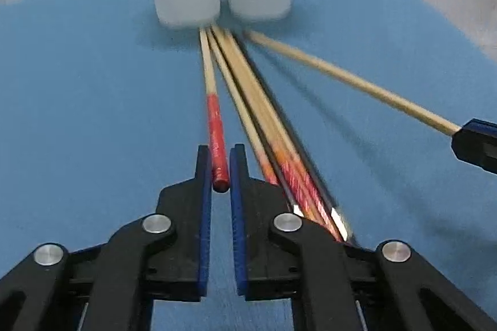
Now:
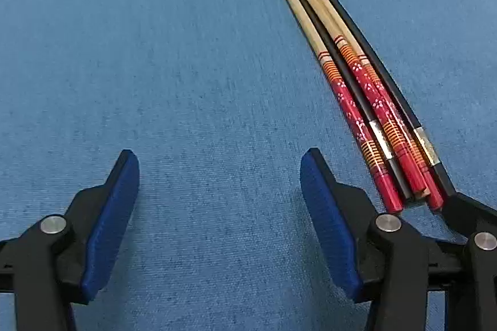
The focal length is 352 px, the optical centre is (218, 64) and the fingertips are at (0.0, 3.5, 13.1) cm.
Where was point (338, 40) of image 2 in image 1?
[274, 145]
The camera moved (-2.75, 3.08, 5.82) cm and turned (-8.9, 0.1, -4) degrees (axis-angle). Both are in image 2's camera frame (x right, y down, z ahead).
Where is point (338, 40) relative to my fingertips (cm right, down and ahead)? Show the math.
Same point in image 1: (274, 145)
Lens distortion: small
With the camera's turn undone = (274, 145) rotated by (8.9, -0.1, 4) degrees = (268, 93)
Shift in x = 268 - 338 = -70 px
Pixels from centre = 268 - 218 = 50 px
Depth = (focal length · move right - pixels from centre · move ahead) / shift = (352 · (-2.75) - 50 · 5.82) / (-70) = (-968 - 291) / (-70) = -1259 / (-70) = 18.0 cm
Right of the camera ≈ 6.4 cm
Down from the camera ≈ -1.3 cm
Offset = (right, down, depth) - fingertips = (6.4, -1.3, 18.0) - (0.0, 3.5, 13.1) = (6.4, -4.8, 4.9) cm
Between the fingers? no
